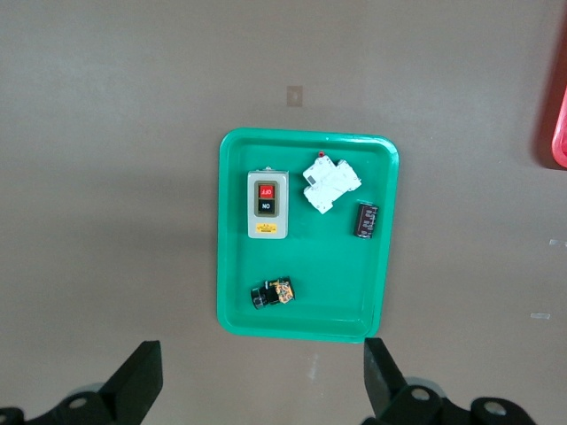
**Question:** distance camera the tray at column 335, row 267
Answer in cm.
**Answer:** The distance from the camera to the tray at column 335, row 267 comes out to 55 cm.

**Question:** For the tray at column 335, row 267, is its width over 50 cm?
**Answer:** No.

